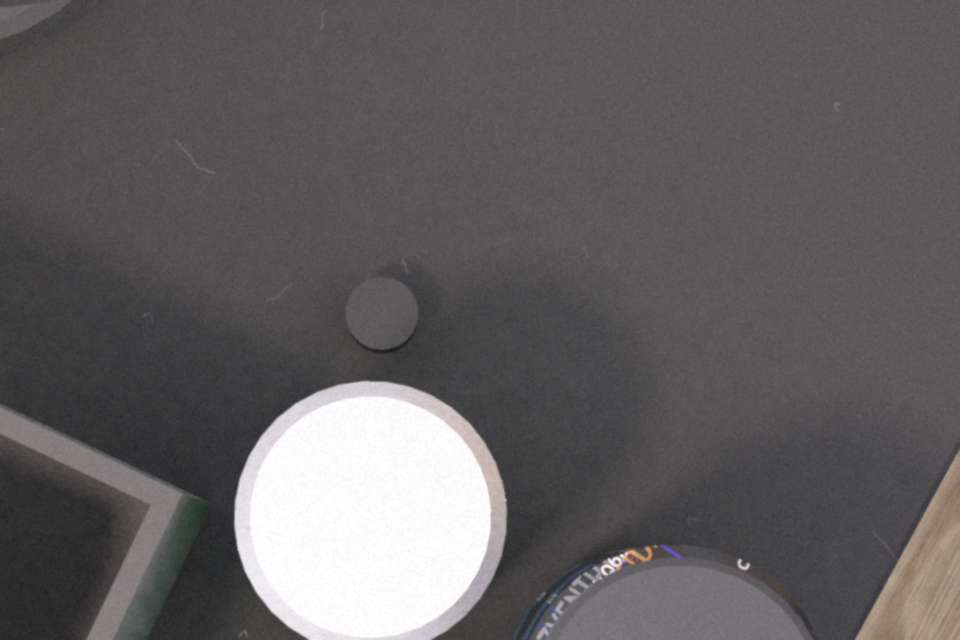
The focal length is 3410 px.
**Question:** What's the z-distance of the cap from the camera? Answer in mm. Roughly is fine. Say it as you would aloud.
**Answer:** nine hundred thirty millimetres

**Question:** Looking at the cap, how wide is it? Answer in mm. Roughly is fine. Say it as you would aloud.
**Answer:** nineteen millimetres

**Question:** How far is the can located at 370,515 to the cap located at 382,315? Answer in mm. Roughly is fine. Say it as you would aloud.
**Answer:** one hundred seventeen millimetres

